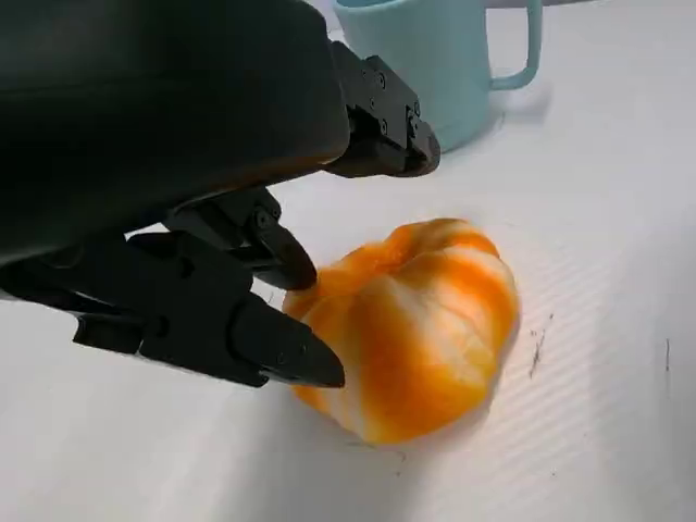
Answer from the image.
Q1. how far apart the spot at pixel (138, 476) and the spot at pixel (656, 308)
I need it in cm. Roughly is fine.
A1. 25

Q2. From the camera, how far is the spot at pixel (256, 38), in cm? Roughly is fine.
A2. 7

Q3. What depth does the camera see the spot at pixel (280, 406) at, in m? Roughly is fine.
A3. 0.20

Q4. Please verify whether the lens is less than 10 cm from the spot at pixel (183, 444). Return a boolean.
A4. false

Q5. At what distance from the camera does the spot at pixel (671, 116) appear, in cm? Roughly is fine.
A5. 24

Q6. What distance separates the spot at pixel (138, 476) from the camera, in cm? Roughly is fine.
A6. 20

